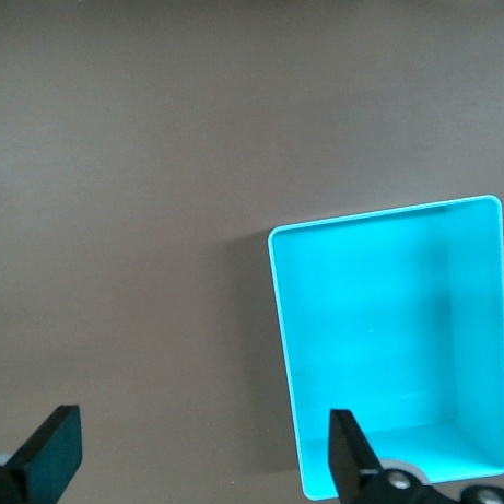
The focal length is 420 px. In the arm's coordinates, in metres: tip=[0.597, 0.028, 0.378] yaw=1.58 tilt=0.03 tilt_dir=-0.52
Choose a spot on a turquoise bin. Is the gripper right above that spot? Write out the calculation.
Turquoise bin: pixel (390, 295)
Where the gripper would land: (230, 267)
Offset right in the image ≈ 0.207 m
Offset up in the image ≈ -0.040 m
Image right, in the arm's axes = (cos(yaw), sin(yaw)) = (cos(1.58), sin(1.58)) = (-0.009, 1.000)
Image up, in the arm's axes = (-sin(yaw), cos(yaw)) = (-1.000, -0.009)
Move = offset right × image right + offset up × image up = 0.207 × (-0.009, 1.000) + (-0.040) × (-1.000, -0.009) = (0.038, 0.207) m
Target = tip + move = (0.597, 0.028) + (0.038, 0.207) = (0.635, 0.235) m
Length of the move = √(0.038² + 0.207²) = 0.210 m
Lined up (within 0.02 m)? 0.210 ≥ 0.02, so no
